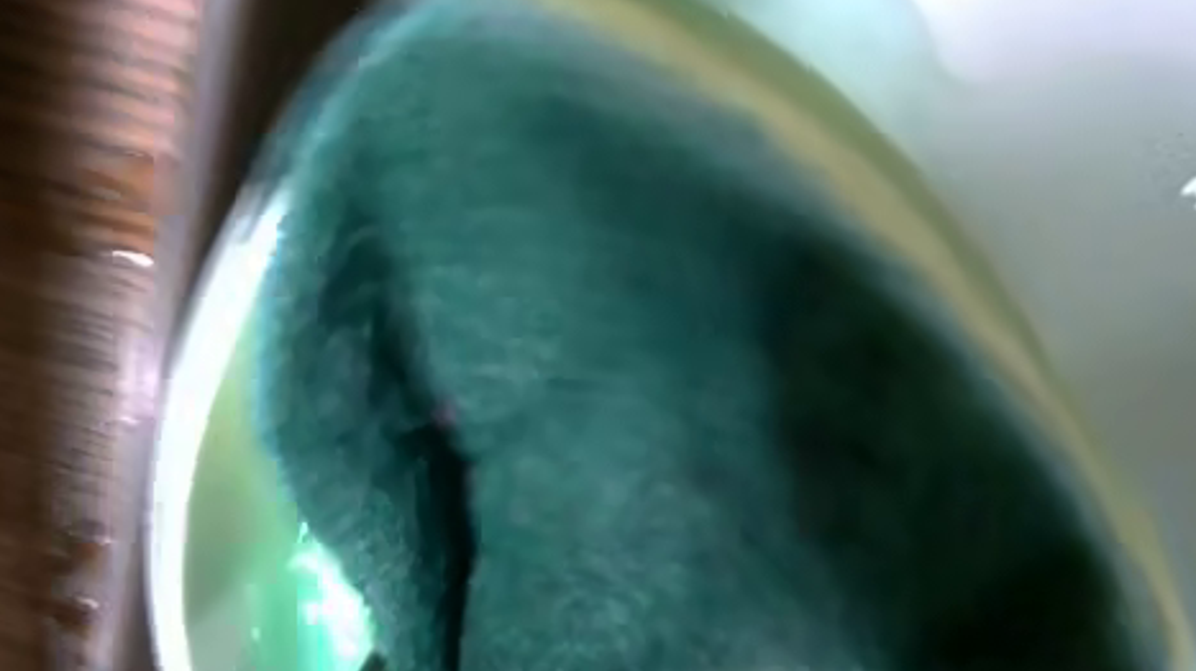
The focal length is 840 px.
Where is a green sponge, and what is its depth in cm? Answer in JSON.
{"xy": [615, 247], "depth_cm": 7.7}
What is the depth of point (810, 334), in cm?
8.1
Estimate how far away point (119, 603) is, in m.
0.117
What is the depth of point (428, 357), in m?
0.077
